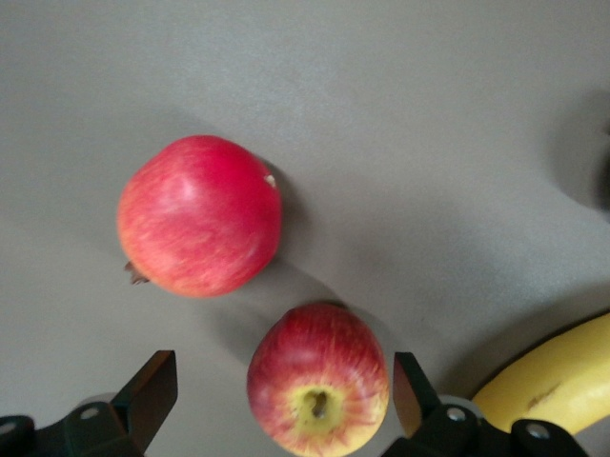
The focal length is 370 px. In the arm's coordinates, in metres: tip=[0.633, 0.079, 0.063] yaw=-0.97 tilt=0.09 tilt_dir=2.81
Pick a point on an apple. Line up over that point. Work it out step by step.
Apple: pixel (318, 391)
Spot straight below the gripper: (286, 367)
Gap right in the picture ~ 0.013 m
Gap up in the picture ~ -0.014 m
Picture right, in the arm's axes = (cos(yaw), sin(yaw)) = (cos(-0.97), sin(-0.97)) = (0.565, -0.825)
Picture up, in the arm's axes = (-sin(yaw), cos(yaw)) = (0.825, 0.565)
Move = gap right * picture right + gap up * picture up = 0.013 * (0.565, -0.825) + (-0.014) * (0.825, 0.565) = (-0.004, -0.019) m
New position = tip + move = (0.633, 0.079) + (-0.004, -0.019) = (0.629, 0.060) m
Length of the move = sqrt((-0.004)**2 + (-0.019)**2) = 0.019 m
Lined up to begin with (within 0.02 m)? 0.019 < 0.02, so yes
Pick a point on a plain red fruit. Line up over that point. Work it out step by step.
Plain red fruit: pixel (200, 216)
Spot straight below the gripper: (286, 367)
Gap right in the picture ~ -0.032 m
Gap up in the picture ~ 0.070 m
Picture right, in the arm's axes = (cos(yaw), sin(yaw)) = (cos(-0.97), sin(-0.97)) = (0.565, -0.825)
Picture up, in the arm's axes = (-sin(yaw), cos(yaw)) = (0.825, 0.565)
Move = gap right * picture right + gap up * picture up = -0.032 * (0.565, -0.825) + 0.070 * (0.825, 0.565) = (0.040, 0.066) m
New position = tip + move = (0.633, 0.079) + (0.040, 0.066) = (0.673, 0.145) m
Length of the move = sqrt(0.040**2 + 0.066**2) = 0.077 m
Lined up to begin with (within 0.02 m)? 0.077 >= 0.02, so no
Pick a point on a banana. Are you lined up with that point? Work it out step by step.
Banana: pixel (548, 385)
Spot straight below the gripper: (286, 367)
Gap right in the picture ~ 0.133 m
Gap up in the picture ~ -0.025 m
Picture right, in the arm's axes = (cos(yaw), sin(yaw)) = (cos(-0.97), sin(-0.97)) = (0.565, -0.825)
Picture up, in the arm's axes = (-sin(yaw), cos(yaw)) = (0.825, 0.565)
Move = gap right * picture right + gap up * picture up = 0.133 * (0.565, -0.825) + (-0.025) * (0.825, 0.565) = (0.055, -0.124) m
New position = tip + move = (0.633, 0.079) + (0.055, -0.124) = (0.688, -0.045) m
Length of the move = sqrt(0.055**2 + (-0.124)**2) = 0.136 m
Lined up (within 0.02 m)? 0.136 >= 0.02, so no
